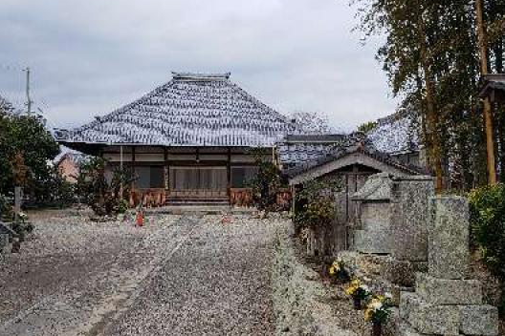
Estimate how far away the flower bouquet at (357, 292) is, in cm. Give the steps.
Edges: (350, 281), (363, 306)
Physical size ≈ 30.6 cm
Size in the image = √((363 - 350)² + (306 - 281)²) = 28 px
Focal length ≈ 510 px
Depth = focal length · physical size / size in the image = 510 · 30.6 / 28 = 557.4 cm
